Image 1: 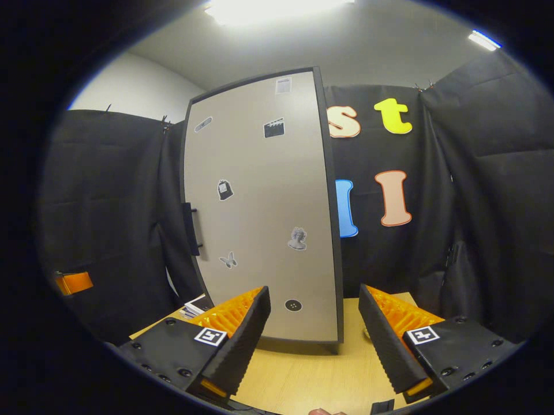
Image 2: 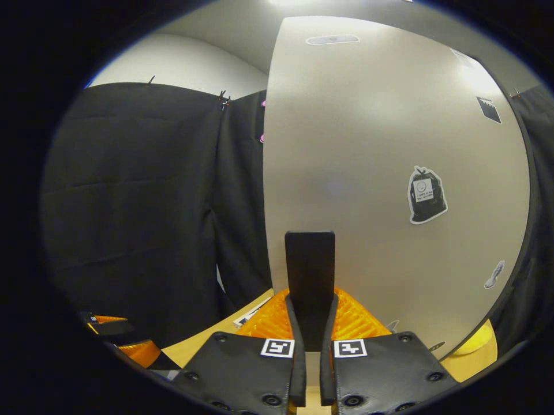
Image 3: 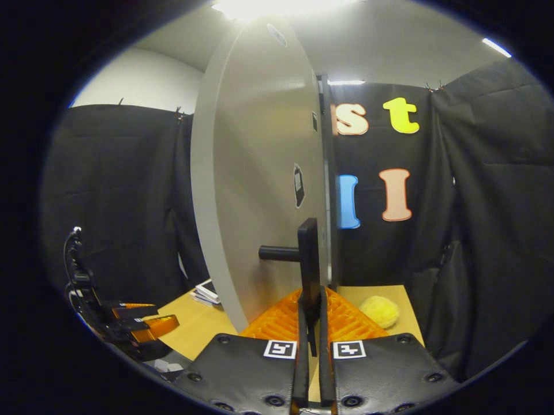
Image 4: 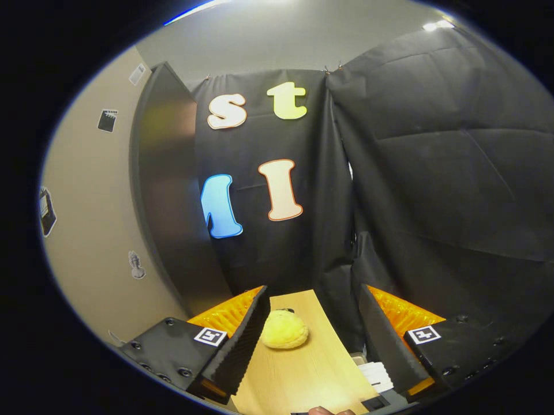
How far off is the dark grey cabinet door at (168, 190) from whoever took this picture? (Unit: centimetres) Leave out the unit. 36.0
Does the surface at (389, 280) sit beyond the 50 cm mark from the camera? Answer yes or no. Yes.
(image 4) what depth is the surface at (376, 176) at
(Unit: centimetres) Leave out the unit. 61.5
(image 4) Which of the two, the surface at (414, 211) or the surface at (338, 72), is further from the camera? surface at (338, 72)
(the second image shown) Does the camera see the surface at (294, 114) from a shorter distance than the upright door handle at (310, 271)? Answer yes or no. No.
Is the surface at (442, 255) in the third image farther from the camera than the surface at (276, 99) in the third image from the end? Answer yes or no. Yes.
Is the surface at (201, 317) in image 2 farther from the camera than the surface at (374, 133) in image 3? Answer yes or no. Yes.
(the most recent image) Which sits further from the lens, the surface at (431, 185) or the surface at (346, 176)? surface at (346, 176)
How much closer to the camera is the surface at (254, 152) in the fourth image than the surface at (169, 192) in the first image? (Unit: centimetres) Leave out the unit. 20.9
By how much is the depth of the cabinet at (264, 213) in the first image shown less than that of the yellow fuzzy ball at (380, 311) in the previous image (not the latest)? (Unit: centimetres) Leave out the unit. 11.7
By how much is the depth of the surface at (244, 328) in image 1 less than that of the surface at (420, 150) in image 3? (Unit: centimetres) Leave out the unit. 67.3
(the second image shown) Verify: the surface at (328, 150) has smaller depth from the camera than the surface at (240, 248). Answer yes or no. Yes.
